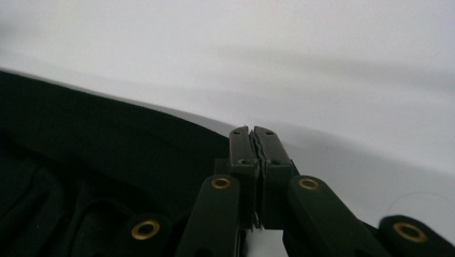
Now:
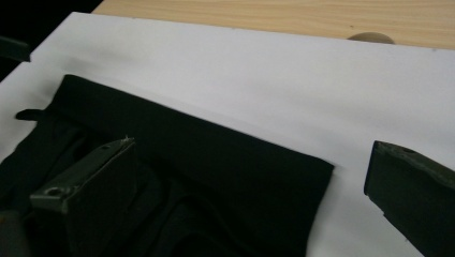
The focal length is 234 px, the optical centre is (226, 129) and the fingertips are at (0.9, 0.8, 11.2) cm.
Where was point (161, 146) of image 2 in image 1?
[74, 142]
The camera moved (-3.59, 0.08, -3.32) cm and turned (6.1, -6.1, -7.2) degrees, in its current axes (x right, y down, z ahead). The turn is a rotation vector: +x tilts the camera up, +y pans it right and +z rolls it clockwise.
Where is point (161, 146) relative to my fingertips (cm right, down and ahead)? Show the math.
In image 1: (74, 142)
Lens distortion: small
With the camera's turn undone = (74, 142) rotated by (-6.1, 6.1, 7.2) degrees = (104, 149)
Disparity in x = 104 - 161 = -57 px
Pixels from centre = 104 - 226 = -122 px
Depth = (focal length * move right - pixels from centre * move ahead) / disparity = (234 * (-3.59) - (-122) * (-3.32)) / (-57) = (-840.06 - 405.04) / (-57) = -1245.1 / (-57) = 21.8 cm
Right of the camera = (x - centre x) * depth / focal length = (161 - 226) * 21.8 / 234 = -6.1 cm
Down from the camera = (y - centre y) * depth / focal length = (146 - 129) * 21.8 / 234 = 1.6 cm
From the fingertips = (right, down, depth) - fingertips = (-6.1, 1.6, 21.8) - (0.9, 0.8, 11.2) = (-7.0, 0.8, 10.6) cm
Is that point where the fingertips would close? no
